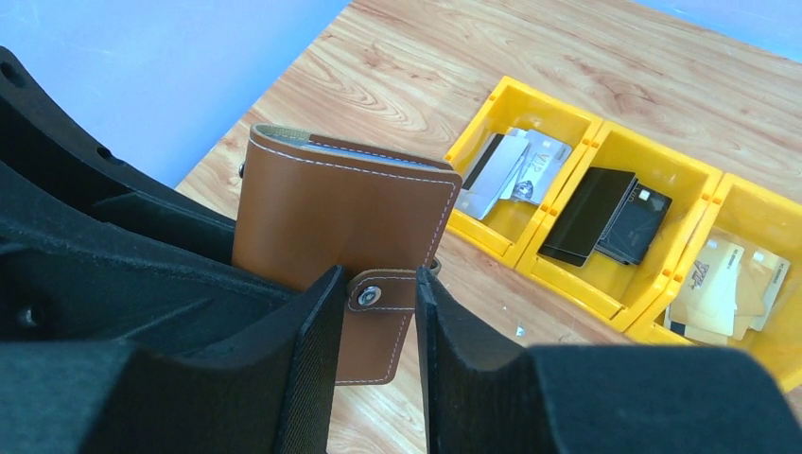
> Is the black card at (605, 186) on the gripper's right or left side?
right
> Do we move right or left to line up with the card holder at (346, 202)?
left
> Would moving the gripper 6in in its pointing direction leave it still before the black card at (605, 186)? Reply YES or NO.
YES
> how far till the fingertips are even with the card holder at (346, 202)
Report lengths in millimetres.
10mm
